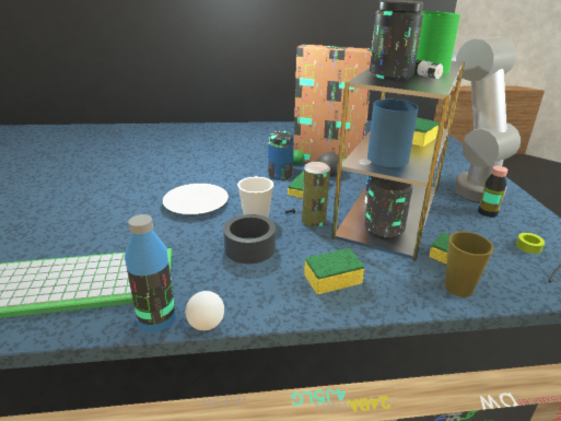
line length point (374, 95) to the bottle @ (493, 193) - 0.70 m
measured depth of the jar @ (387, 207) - 0.81 m
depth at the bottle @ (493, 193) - 0.91 m
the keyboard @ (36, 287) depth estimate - 0.70 m
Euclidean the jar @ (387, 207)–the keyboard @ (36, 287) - 0.63 m
